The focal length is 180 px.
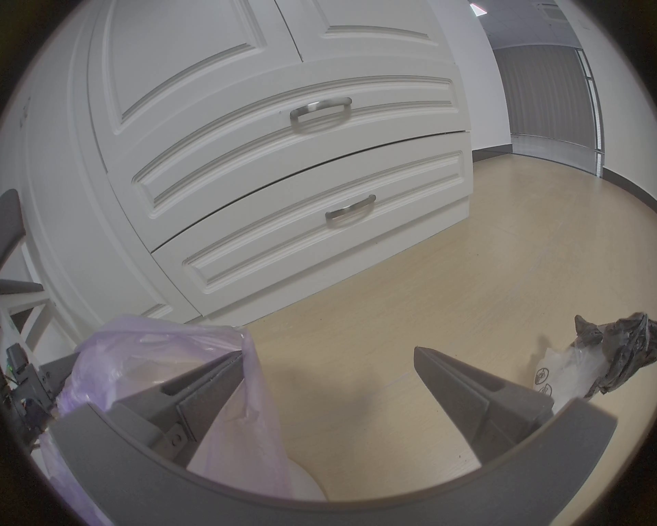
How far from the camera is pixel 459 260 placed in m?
0.352

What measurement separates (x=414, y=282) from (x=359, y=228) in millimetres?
163

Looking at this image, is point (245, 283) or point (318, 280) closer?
point (245, 283)

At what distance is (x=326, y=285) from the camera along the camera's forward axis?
42.2 cm

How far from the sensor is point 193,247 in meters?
0.280

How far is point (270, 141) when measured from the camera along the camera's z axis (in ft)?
0.793

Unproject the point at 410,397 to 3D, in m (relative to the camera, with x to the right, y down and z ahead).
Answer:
(0.110, 0.179, 0.190)

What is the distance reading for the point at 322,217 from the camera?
33.2 cm

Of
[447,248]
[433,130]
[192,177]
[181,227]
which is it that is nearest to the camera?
[192,177]

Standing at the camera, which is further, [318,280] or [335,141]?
[318,280]

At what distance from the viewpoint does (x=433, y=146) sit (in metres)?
0.318

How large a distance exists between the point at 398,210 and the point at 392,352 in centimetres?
28.9

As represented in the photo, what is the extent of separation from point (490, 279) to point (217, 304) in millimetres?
578

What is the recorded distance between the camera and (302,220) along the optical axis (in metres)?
0.322

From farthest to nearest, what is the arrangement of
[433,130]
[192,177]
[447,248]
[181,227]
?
[447,248]
[433,130]
[181,227]
[192,177]

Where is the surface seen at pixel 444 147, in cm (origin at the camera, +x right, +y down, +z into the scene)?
(27.3, -27.3, 32.6)

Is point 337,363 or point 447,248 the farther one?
point 447,248

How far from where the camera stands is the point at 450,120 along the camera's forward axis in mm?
294

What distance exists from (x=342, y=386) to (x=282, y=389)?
0.105m

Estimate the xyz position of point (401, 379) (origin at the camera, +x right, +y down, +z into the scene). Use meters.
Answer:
(0.104, 0.165, 0.215)

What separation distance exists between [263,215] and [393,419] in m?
0.368

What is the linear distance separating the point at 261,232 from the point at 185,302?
0.241m

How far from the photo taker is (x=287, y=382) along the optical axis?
0.861 feet
